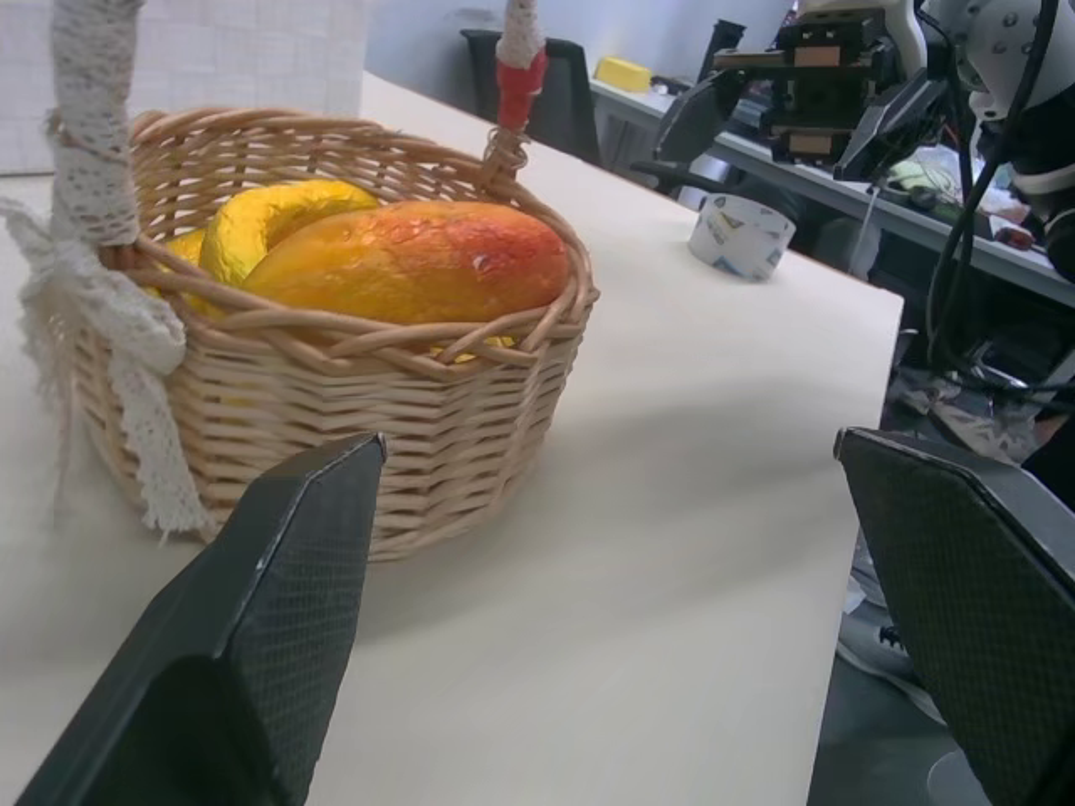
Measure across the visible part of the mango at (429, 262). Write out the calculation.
Physical span ≈ 10.3 cm
Edge pixels: (259, 262), (568, 262)
Span in pixels = 568 - 259 = 309 px
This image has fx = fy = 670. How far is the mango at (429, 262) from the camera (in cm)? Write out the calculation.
Depth = focal length · physical span / span in pixels = 670 · 10.3 / 309 = 22.3 cm
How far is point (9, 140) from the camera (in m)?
0.391
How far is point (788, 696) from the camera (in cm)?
24.2
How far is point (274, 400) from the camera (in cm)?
18.6
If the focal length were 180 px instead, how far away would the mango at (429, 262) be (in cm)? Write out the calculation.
Depth = focal length · physical span / span in pixels = 180 · 10.3 / 309 = 6.0 cm
